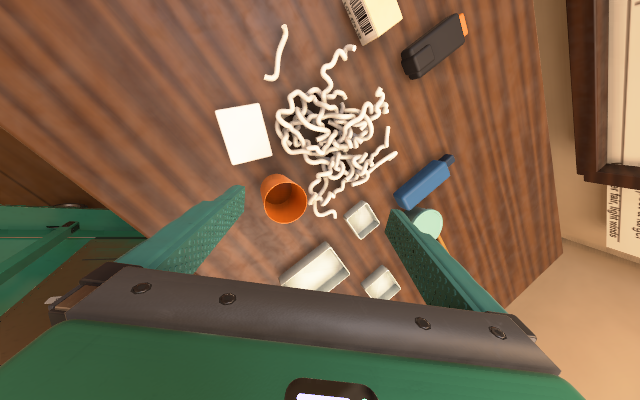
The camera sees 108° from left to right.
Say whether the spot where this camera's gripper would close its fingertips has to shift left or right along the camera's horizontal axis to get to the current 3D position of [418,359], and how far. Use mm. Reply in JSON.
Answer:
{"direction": "right", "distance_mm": 27}

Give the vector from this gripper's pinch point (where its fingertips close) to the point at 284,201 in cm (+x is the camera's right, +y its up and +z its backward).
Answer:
(-7.4, 0.6, -28.9)

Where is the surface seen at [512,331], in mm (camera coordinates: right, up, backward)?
(61, -42, -74)

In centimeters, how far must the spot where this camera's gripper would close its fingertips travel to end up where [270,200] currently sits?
29.6

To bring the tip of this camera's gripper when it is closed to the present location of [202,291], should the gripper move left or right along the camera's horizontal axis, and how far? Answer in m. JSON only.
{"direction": "left", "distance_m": 0.032}

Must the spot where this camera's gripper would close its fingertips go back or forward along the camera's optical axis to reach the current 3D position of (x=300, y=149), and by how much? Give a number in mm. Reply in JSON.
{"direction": "forward", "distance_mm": 252}

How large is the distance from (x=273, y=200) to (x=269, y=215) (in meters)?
0.087

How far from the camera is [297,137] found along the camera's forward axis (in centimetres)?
44.7

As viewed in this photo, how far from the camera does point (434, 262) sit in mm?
130

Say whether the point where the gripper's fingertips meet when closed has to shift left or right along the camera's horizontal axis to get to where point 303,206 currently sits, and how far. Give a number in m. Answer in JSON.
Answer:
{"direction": "left", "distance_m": 0.028}

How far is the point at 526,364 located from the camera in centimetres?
6.3

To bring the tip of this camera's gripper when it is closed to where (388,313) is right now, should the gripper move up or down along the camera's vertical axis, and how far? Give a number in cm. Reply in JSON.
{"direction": "down", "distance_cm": 2.6}

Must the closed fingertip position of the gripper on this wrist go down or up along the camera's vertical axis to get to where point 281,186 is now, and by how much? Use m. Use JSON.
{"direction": "up", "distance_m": 0.037}

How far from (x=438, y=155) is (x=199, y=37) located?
0.582 metres

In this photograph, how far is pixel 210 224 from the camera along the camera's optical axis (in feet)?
0.448

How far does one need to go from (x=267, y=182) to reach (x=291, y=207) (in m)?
0.069

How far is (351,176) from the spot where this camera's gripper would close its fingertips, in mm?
312

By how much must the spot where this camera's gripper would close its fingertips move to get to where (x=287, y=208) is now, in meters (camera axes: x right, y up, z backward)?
(-0.063, -0.008, -0.259)

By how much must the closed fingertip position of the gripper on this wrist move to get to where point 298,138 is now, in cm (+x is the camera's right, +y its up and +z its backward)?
(-3.9, 12.7, -23.9)

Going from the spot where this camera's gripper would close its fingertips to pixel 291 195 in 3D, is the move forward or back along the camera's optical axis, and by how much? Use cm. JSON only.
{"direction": "forward", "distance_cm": 28.5}
